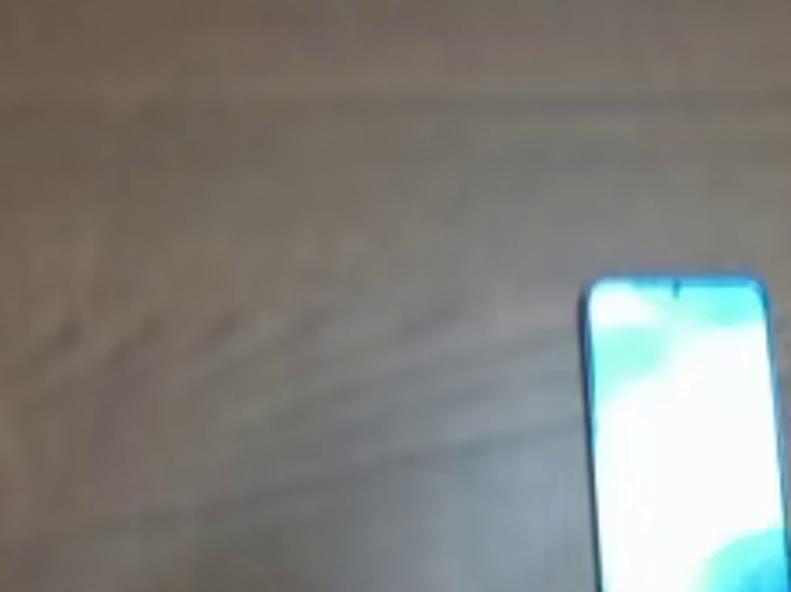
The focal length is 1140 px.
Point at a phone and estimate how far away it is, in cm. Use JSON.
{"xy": [677, 348], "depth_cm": 45.2}
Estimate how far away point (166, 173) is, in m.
0.445
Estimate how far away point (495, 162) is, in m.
0.464
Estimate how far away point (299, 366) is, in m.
0.439
